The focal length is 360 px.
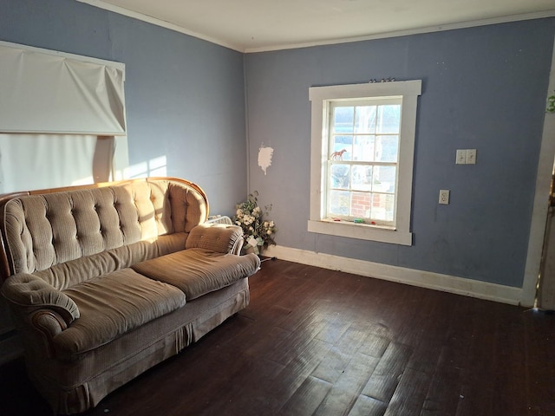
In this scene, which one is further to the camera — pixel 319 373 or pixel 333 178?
pixel 333 178

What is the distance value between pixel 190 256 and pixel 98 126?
3.78 feet

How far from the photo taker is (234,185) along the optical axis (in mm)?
4039

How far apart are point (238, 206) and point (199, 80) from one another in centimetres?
140

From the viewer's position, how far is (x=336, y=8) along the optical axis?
258 cm

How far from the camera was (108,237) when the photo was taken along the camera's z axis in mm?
2498

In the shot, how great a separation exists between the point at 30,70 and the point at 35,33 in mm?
266

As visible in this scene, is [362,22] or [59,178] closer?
[59,178]

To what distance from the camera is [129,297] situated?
2029 millimetres

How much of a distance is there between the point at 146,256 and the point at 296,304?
126cm

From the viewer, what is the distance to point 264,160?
406 centimetres

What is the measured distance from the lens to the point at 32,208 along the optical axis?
214 cm

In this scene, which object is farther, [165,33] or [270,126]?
[270,126]

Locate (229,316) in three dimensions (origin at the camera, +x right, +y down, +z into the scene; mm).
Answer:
(-361, 816, 2691)

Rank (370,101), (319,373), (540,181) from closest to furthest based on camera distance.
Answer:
(319,373)
(540,181)
(370,101)

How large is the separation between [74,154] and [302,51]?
92.6 inches

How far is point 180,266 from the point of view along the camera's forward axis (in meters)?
2.48

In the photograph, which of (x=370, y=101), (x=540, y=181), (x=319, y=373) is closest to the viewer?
(x=319, y=373)

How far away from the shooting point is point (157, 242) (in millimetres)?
2799

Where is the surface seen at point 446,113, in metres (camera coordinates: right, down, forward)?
(1.43, -0.81, 3.05)

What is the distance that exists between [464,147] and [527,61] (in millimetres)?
748

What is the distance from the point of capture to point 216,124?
372cm

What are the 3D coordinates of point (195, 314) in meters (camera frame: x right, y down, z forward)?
(-0.54, 0.70, 2.36)
